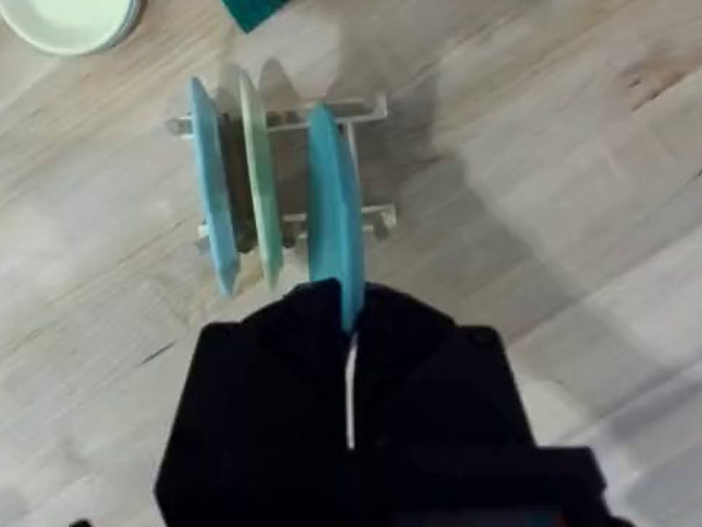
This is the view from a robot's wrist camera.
Input: What's the camera depth reading for pixel (383, 226)? Answer in millimetres.
Output: approximately 349 millimeters
Input: Depth of pixel (594, 281) from the viewer? Answer in millimetres.
Output: approximately 369 millimeters
Input: Distance, pixel (484, 117) to pixel (593, 27)? Answer in millimetres.
Output: approximately 84 millimeters
Input: Estimate depth: pixel (459, 41). Answer in millimetres.
Output: approximately 330 millimeters
Input: I'd like to know the distance between pixel (383, 226) and pixel (459, 41). Answer in millimetres.
Output: approximately 123 millimeters
